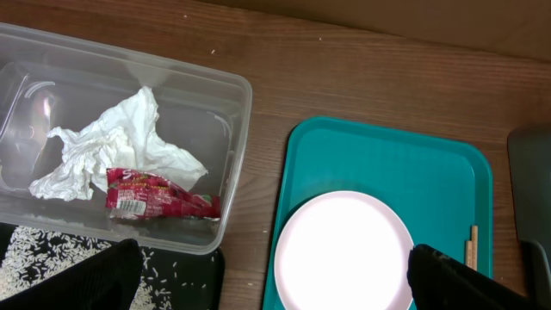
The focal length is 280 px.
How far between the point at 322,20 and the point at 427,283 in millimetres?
430

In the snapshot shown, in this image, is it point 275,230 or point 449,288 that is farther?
point 275,230

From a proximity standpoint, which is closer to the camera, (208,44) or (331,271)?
(331,271)

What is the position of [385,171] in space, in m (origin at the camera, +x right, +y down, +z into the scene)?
(0.156, 0.022, 0.400)

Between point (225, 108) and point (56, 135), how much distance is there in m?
0.22

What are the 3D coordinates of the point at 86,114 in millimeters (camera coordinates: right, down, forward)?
(-249, -55, 364)

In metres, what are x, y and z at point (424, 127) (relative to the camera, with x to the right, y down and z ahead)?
(0.224, -0.043, 0.422)

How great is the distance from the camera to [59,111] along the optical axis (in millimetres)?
361

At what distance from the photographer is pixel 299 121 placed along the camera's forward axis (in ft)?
1.32

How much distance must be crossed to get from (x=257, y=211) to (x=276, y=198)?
31 millimetres

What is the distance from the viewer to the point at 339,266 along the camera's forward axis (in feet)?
1.20

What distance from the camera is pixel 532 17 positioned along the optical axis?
1.238 ft

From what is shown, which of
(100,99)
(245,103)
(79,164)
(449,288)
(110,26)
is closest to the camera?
(449,288)

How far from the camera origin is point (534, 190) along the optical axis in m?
0.39

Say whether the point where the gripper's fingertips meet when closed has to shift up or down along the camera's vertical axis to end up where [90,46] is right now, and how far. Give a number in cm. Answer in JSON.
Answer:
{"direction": "up", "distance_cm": 14.7}

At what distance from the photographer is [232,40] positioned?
413mm

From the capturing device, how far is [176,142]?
371 mm

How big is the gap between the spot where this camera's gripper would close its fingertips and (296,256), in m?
0.28

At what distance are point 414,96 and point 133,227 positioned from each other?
0.43 m

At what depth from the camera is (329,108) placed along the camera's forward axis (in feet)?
1.35

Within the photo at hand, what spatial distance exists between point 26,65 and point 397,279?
0.56 meters

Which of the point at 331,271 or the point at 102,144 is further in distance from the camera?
the point at 331,271

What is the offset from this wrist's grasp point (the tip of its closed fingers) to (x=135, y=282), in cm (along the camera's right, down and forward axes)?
(-4.6, 0.8, -0.3)

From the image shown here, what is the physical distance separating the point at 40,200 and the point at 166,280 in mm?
183

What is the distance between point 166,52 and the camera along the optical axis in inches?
15.68

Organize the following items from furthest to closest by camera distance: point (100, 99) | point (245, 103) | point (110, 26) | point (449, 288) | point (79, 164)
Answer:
point (110, 26)
point (100, 99)
point (79, 164)
point (245, 103)
point (449, 288)

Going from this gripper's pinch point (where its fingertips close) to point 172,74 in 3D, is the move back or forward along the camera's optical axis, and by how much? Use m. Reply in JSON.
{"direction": "forward", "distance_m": 0.212}
